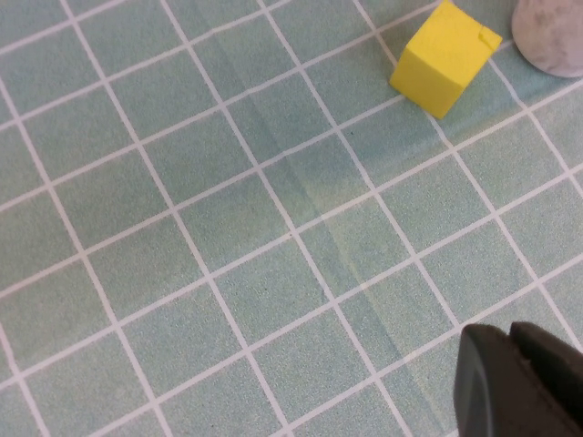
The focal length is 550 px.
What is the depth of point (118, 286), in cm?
26.9
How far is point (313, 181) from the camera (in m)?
0.286
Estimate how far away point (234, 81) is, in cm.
29.9
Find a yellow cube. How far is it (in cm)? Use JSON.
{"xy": [452, 45], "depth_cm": 27.0}
